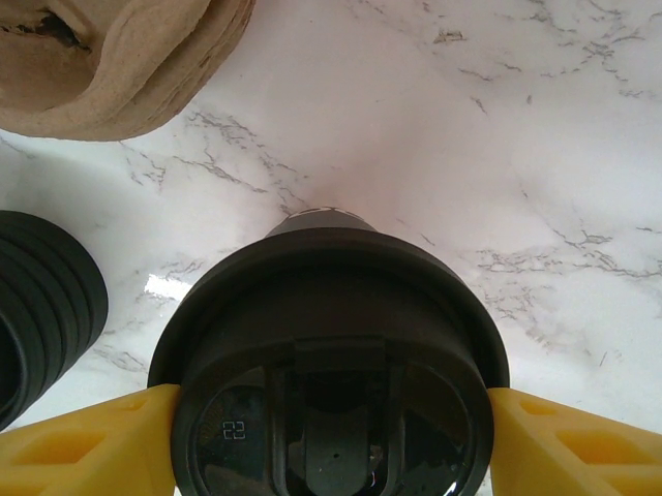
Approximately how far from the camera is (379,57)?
0.613 ft

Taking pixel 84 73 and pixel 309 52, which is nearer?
pixel 84 73

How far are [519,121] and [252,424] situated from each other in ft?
0.611

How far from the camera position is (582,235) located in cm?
21.5

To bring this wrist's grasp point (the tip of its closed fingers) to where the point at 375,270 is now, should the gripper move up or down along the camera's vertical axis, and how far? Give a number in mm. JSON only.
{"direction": "up", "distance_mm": 32}

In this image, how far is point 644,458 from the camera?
2.50 inches

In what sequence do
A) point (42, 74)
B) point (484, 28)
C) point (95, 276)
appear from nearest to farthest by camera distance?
point (42, 74) < point (484, 28) < point (95, 276)

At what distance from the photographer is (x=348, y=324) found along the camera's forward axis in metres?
0.074

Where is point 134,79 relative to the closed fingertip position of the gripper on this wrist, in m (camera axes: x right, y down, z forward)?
(-0.055, -0.084, 0.019)

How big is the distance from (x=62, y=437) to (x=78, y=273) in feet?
0.489

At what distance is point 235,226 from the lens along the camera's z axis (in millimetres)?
209

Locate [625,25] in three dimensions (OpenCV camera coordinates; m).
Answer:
(0.135, -0.104, 0.186)

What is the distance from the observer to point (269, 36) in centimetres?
18.3

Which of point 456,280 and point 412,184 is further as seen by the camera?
point 412,184

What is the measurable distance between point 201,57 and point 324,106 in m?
0.074

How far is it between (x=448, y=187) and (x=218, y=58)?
12.3 cm

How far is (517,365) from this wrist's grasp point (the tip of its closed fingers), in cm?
18.4

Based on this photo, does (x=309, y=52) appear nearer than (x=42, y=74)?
No

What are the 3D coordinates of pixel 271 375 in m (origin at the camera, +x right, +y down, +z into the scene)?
(-0.011, 0.023, 0.076)

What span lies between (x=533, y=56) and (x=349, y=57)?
86 millimetres

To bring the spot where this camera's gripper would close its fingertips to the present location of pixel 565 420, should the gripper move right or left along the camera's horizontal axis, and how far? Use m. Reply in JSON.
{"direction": "right", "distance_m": 0.042}

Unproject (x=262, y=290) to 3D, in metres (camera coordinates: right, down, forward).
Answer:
(-0.015, 0.008, 0.087)

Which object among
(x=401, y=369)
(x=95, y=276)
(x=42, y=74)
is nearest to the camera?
(x=401, y=369)

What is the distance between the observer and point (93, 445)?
0.228 ft

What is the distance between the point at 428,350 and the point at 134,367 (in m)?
0.209

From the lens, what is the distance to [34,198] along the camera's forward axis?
0.202 meters

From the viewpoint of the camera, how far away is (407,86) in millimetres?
191
